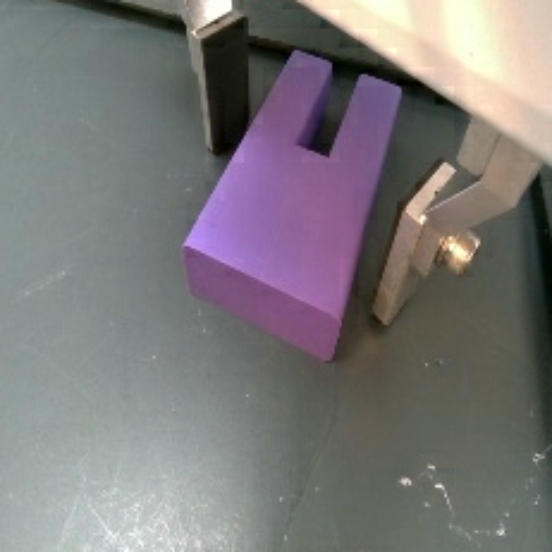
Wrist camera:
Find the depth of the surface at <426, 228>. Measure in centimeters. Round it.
10 cm
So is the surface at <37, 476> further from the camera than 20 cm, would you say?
no
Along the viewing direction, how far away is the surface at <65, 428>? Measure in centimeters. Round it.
11 cm
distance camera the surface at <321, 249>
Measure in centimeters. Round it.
12 cm
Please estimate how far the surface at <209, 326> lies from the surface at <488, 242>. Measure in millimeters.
115 mm
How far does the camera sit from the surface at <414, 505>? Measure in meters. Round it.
0.10 m
